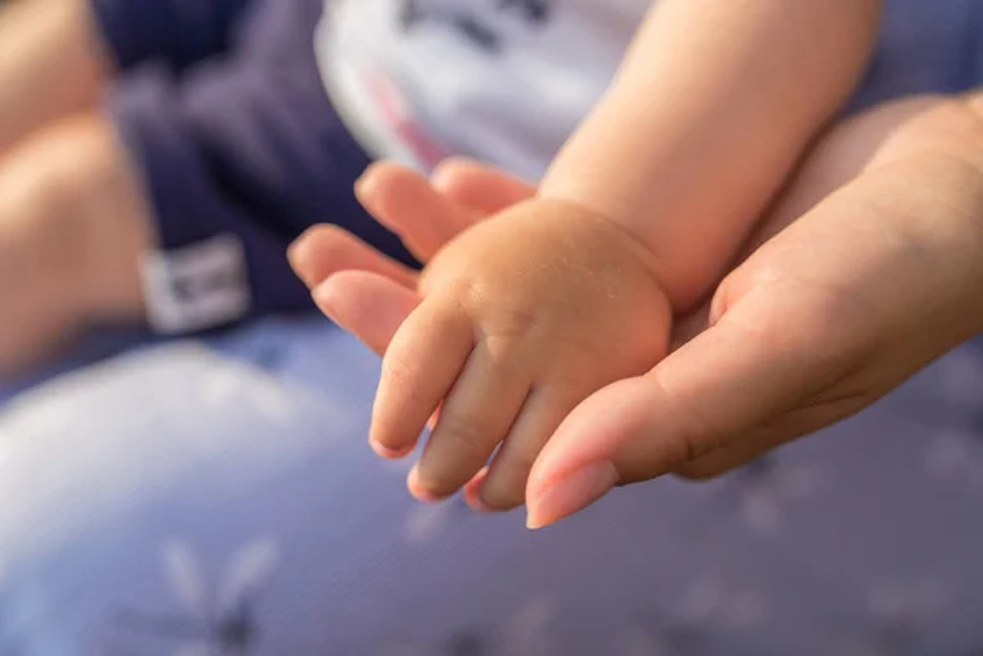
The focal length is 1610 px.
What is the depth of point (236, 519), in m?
0.47
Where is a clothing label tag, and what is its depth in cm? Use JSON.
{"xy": [197, 286], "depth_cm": 58.5}
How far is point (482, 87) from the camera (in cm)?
55.4
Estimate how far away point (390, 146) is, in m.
0.58
